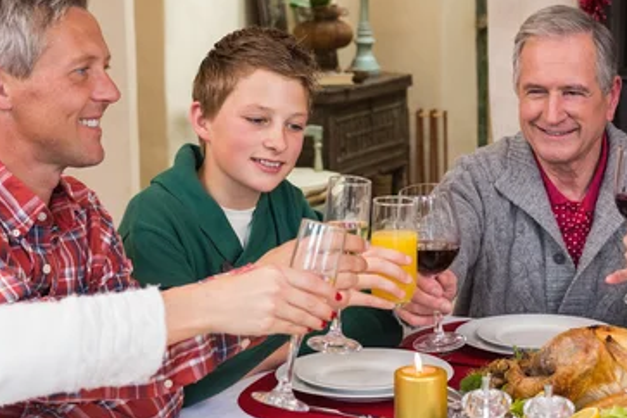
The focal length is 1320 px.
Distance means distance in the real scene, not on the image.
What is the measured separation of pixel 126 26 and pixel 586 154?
264 cm

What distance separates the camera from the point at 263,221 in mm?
2438

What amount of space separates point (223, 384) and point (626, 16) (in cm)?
271

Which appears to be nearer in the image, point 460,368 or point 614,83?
point 460,368

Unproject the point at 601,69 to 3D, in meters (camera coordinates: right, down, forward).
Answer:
(0.59, -0.29, 2.70)

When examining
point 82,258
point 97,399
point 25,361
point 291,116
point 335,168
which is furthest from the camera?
point 335,168

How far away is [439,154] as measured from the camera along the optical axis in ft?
22.0

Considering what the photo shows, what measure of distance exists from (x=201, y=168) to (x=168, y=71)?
279 cm

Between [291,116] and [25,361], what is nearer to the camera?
[25,361]

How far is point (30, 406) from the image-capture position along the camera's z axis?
1778 mm

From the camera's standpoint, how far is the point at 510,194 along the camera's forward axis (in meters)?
2.66

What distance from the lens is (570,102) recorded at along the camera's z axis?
2643 mm

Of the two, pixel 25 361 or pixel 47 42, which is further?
pixel 47 42

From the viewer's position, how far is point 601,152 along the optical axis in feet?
8.98

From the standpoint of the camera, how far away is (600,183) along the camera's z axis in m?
2.69

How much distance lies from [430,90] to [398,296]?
4.92 meters

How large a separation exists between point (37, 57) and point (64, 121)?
0.34 ft

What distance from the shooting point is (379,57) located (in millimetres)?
6789

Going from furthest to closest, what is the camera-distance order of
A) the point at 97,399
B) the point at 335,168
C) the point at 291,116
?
1. the point at 335,168
2. the point at 291,116
3. the point at 97,399

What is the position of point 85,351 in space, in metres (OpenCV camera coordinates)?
(-0.23, 0.14, 1.31)

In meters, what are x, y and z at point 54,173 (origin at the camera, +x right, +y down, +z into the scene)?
(-0.40, -0.05, 2.05)

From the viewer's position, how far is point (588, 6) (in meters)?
4.02

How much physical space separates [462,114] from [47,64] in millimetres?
5009
